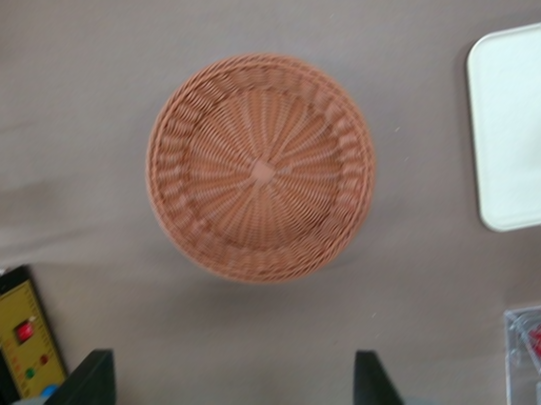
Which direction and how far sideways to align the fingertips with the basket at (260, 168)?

0.4cm right

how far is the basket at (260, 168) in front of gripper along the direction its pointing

41.5cm

